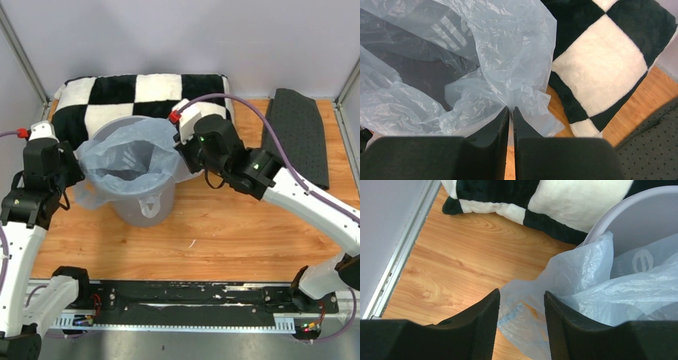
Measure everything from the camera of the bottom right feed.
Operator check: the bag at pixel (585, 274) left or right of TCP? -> Right.
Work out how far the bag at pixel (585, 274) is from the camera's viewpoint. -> 12 centimeters.
